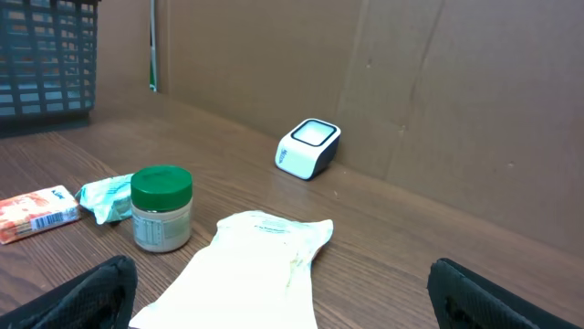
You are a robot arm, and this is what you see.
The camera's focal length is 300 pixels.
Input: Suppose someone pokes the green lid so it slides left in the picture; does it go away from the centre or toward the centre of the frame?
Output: away from the centre
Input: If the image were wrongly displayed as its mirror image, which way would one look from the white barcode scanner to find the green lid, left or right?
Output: right
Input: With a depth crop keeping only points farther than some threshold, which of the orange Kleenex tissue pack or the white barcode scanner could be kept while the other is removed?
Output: the white barcode scanner
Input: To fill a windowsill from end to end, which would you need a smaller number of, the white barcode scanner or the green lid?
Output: the white barcode scanner
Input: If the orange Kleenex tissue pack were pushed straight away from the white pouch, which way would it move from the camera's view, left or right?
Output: left
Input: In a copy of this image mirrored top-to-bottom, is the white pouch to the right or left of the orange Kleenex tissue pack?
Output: right
